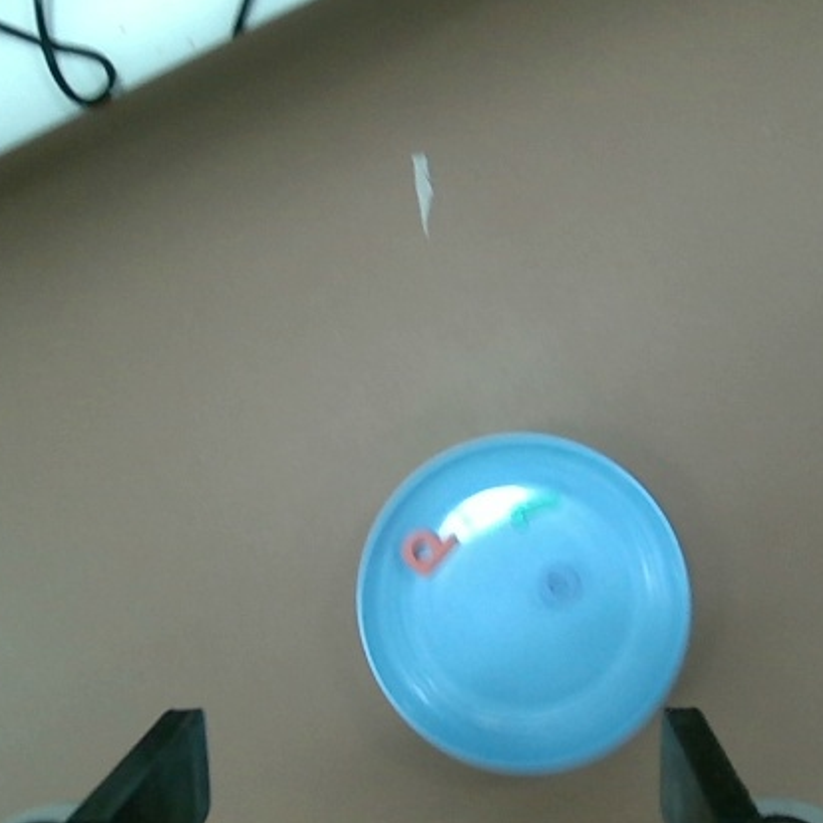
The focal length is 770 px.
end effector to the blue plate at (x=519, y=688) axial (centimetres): 29.7
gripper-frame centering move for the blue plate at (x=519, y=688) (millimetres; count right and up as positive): (+31, -120)
